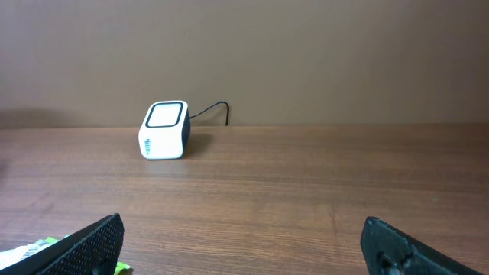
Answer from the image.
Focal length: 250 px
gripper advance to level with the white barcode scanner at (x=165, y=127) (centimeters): 38.5
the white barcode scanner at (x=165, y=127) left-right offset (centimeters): left 15.6
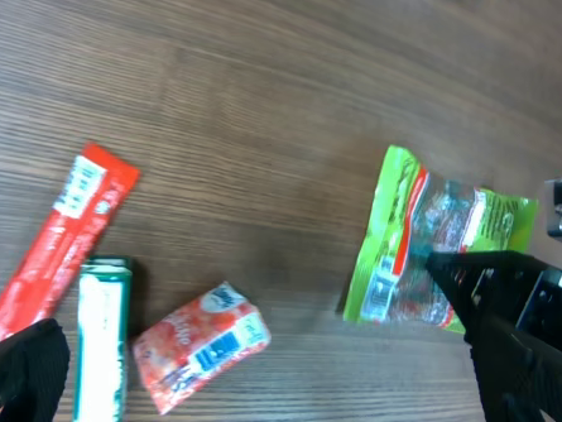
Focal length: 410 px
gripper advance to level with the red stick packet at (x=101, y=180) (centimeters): 14.9
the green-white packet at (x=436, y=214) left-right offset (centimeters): right 14.4
